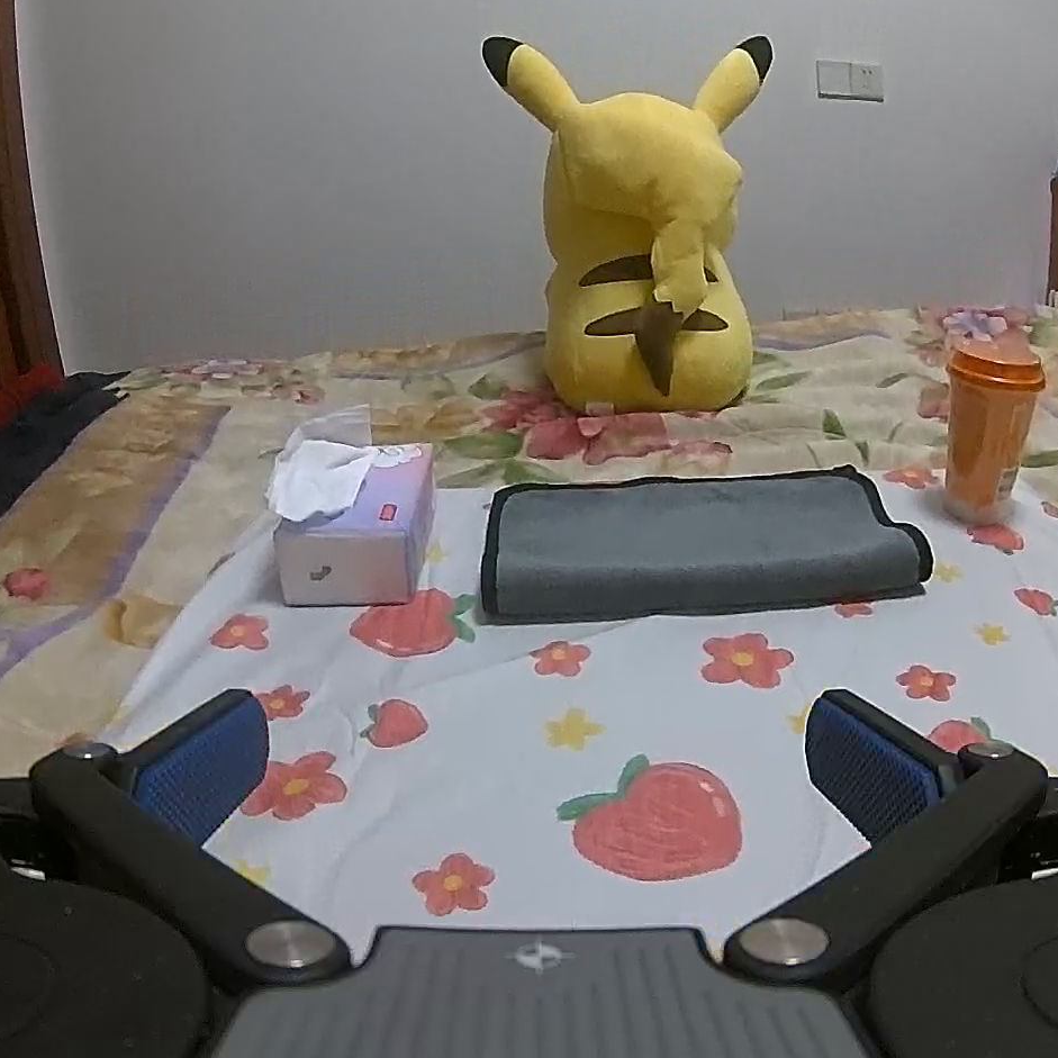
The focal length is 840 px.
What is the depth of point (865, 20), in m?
1.607
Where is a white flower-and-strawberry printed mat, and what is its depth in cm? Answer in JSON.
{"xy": [647, 739], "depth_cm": 41.1}
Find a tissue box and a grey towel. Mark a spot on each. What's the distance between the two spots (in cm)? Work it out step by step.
Tissue box: pixel (356, 529), depth ≈ 52.3 cm
Grey towel: pixel (692, 543), depth ≈ 56.6 cm
Difference across the image ≈ 22.0 cm
Depth difference = 56.6 − 52.3 = 4.3 cm
Total distance = √(difference across the image² + depth difference²) = √(22.0² + 4.3²) = 22.4 cm
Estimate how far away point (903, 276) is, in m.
1.880
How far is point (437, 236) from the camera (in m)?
1.802
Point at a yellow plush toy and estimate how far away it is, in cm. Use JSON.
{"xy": [647, 267], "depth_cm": 86.3}
